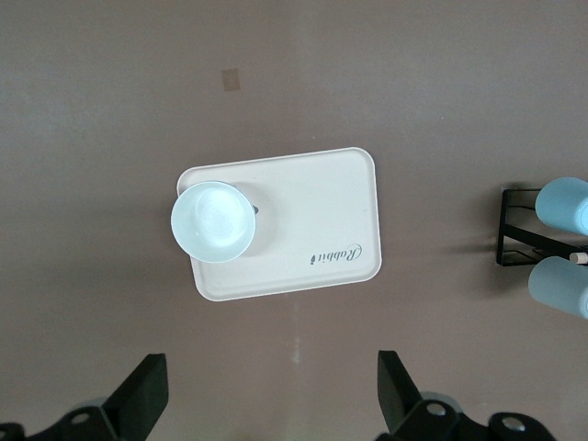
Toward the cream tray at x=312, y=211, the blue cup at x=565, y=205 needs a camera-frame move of 330 mm to the left, 5 mm down and 106 mm forward.
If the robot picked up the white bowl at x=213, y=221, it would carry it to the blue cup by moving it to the right in the frame.
